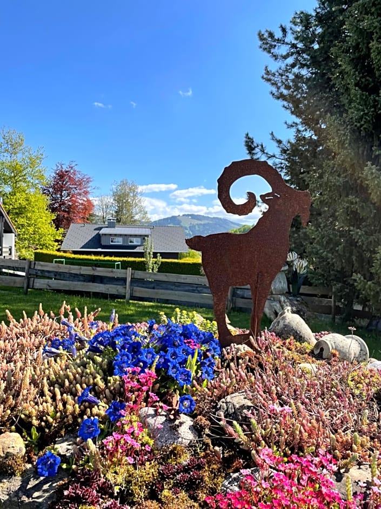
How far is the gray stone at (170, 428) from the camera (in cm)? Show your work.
Edges: (140, 421), (193, 421)
True size ~ 32.2 cm
Size in pixels = 193 - 140 = 53 px
Focal length ~ 360 px
Depth = focal length * true size / size in pixels = 360 * 32.2 / 53 = 218.7 cm
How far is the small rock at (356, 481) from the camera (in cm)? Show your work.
Edges: (335, 487), (370, 472)
True size ~ 19.4 cm
Size in pixels = sqrt((370 - 335)**2 + (487 - 472)**2) = 38 px
Depth = focal length * true size / size in pixels = 360 * 19.4 / 38 = 183.8 cm
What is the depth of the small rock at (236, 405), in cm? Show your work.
Edges: (216, 406), (253, 406)
True size ~ 23.6 cm
Size in pixels = 253 - 216 = 37 px
Depth = focal length * true size / size in pixels = 360 * 23.6 / 37 = 229.6 cm
